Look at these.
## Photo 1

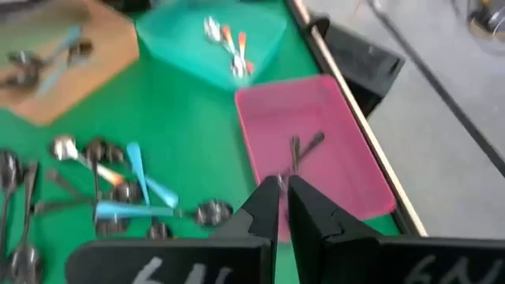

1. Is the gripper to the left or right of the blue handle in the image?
right
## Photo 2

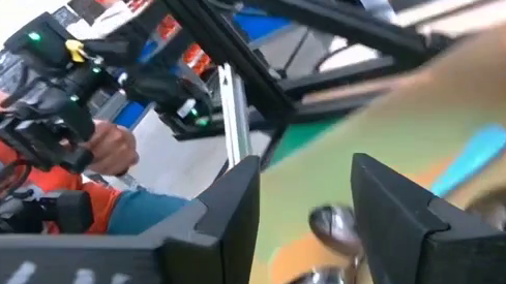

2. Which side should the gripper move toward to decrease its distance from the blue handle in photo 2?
right
